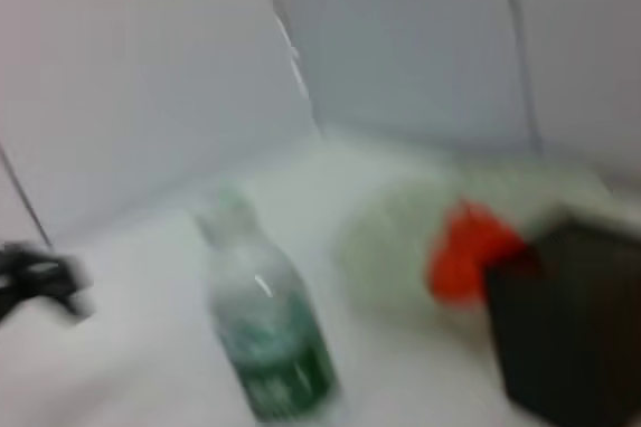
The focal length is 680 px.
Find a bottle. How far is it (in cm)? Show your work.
Location: (265, 324)
Edges: (214, 324), (304, 287)
Apparent span = √((304 - 214)² + (324 - 287)²) = 97 px
Real span ≈ 5.8 cm
Distance = focal length × real span / apparent span = 680 × 5.8 / 97 = 40.7 cm
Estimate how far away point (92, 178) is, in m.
0.866
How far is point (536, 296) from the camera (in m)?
0.341
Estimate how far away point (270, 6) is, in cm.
95.6
